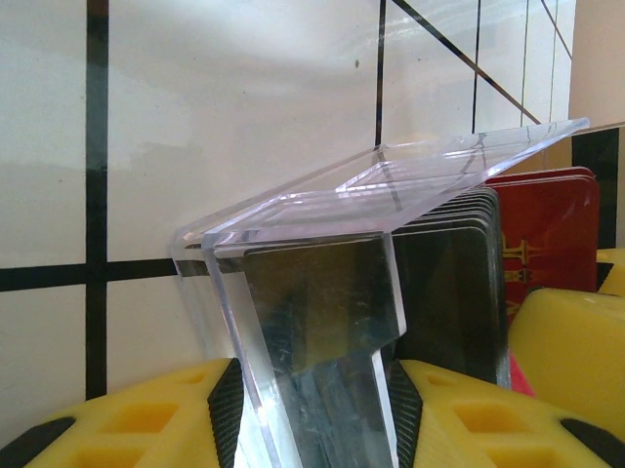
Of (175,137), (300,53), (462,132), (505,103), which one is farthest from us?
(505,103)

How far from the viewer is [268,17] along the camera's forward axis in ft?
0.34

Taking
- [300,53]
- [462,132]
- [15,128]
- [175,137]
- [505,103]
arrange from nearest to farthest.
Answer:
1. [15,128]
2. [175,137]
3. [300,53]
4. [462,132]
5. [505,103]

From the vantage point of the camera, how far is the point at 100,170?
7.5cm

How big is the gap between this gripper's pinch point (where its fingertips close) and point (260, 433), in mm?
31

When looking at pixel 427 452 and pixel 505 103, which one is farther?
pixel 505 103

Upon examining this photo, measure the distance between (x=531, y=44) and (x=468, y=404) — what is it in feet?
1.09

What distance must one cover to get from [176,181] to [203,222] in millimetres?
12

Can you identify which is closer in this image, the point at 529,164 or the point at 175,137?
the point at 175,137

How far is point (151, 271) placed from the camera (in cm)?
8.4

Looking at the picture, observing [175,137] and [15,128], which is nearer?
[15,128]

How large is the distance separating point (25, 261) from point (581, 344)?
0.330 feet

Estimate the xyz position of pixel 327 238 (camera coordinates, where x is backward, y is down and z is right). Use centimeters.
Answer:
(-7.4, 0.0, 0.3)

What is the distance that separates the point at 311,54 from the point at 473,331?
0.09 metres

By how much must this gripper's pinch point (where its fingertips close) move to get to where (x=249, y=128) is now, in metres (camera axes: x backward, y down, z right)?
(-0.008, -0.063, -0.018)

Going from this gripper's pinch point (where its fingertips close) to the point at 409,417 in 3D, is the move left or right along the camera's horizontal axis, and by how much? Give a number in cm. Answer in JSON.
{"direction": "right", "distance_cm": 1.9}

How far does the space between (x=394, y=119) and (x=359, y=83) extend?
0.03 metres

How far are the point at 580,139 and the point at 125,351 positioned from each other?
137 mm

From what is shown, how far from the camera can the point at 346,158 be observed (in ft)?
0.44

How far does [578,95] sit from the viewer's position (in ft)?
1.57

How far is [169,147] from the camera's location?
0.281ft

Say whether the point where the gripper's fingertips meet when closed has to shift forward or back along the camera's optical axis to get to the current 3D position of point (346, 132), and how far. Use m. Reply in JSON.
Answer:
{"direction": "forward", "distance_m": 0.039}

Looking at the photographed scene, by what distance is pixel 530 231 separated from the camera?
0.327 feet

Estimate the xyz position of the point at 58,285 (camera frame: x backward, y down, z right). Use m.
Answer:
(-0.071, 0.009, -0.047)

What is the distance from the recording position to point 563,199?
0.315ft

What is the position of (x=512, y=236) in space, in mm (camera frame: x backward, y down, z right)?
(-101, 0, 53)

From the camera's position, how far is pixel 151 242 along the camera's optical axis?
3.31 inches
